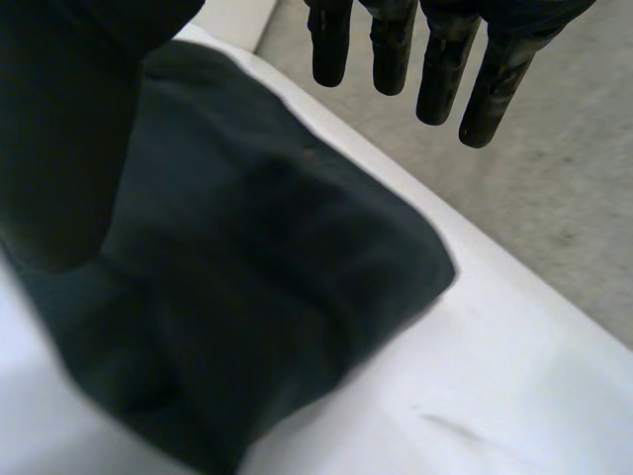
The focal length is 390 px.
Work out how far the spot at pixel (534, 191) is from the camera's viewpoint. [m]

roughly 0.630 m

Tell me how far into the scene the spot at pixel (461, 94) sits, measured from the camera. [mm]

roughly 683 mm

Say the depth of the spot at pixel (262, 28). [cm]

roughly 91.2 cm

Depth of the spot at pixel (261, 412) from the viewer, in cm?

roughly 15.6 cm

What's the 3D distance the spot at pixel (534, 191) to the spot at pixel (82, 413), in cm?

roughly 67.8 cm

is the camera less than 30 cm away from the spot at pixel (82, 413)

yes

